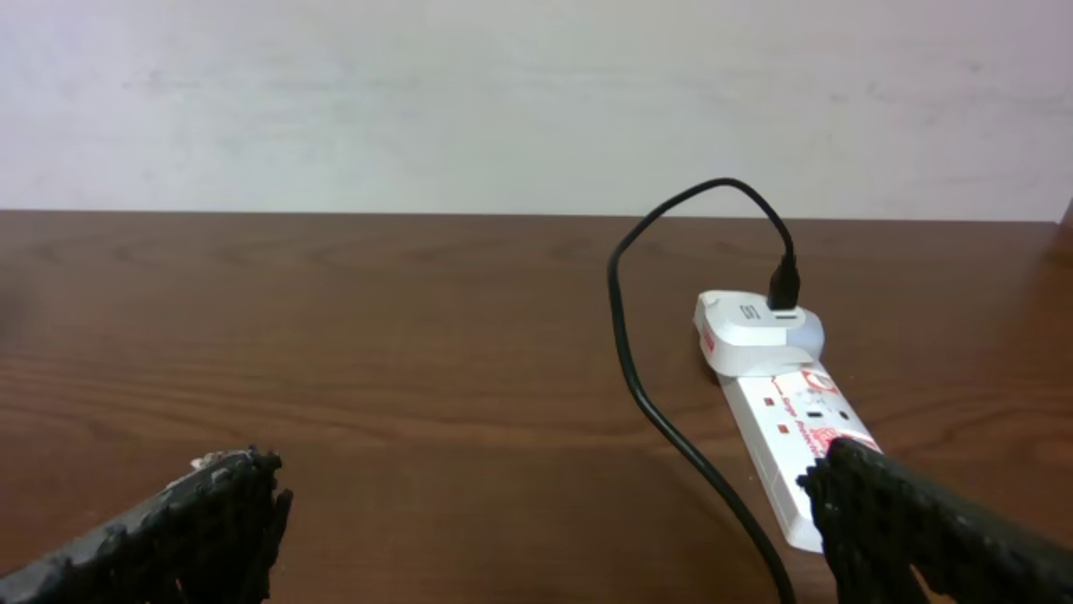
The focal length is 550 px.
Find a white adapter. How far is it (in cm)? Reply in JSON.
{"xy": [761, 344], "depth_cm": 32.8}
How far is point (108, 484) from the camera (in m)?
0.304
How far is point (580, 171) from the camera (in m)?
0.595
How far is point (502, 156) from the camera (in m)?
0.590
